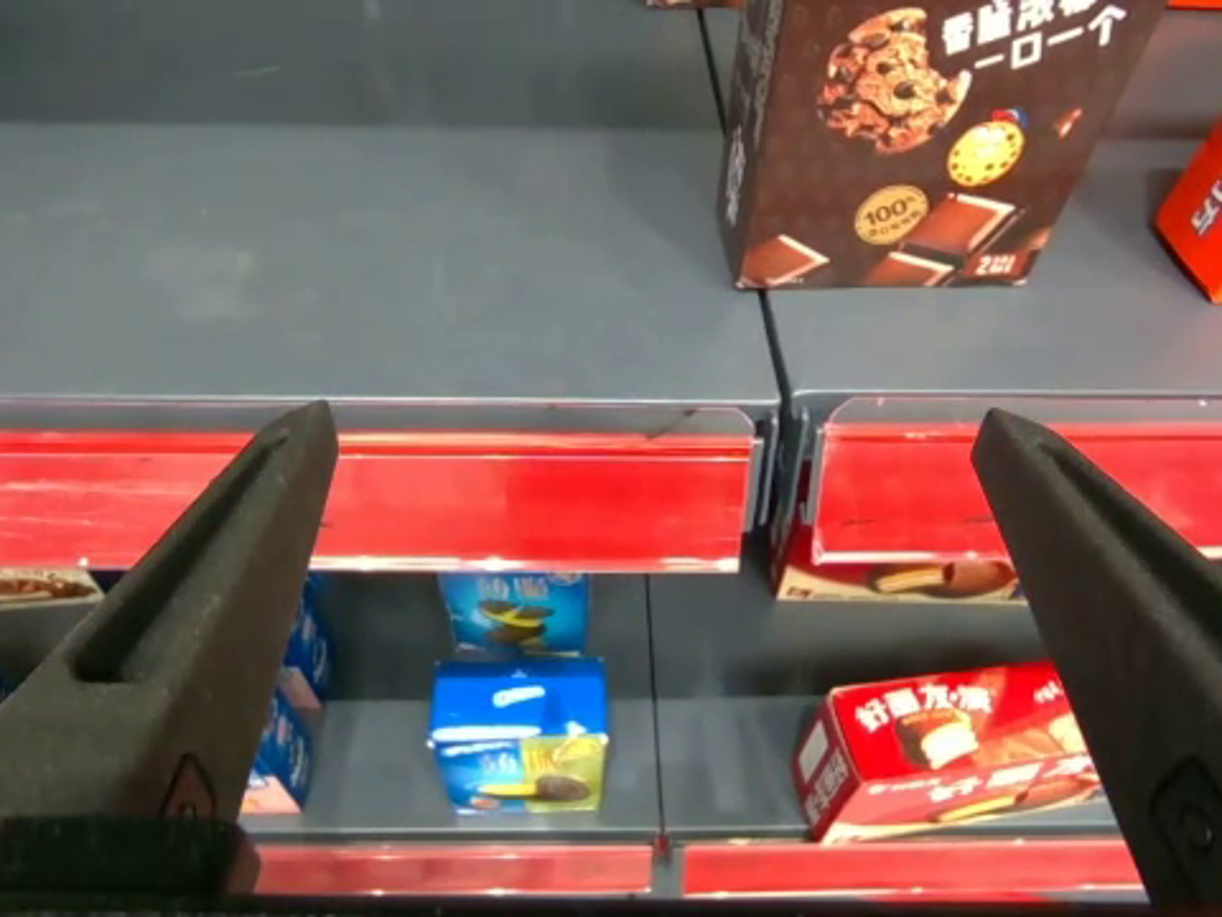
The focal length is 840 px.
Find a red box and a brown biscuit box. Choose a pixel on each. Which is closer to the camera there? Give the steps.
Red box: at (938, 750), depth: about 45.6 cm
Brown biscuit box: at (920, 110), depth: about 20.3 cm
Compare the depths: 20.3 < 45.6
Closer to the camera: brown biscuit box
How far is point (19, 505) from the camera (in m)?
0.220
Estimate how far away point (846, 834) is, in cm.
50.7
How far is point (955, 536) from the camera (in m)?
0.228
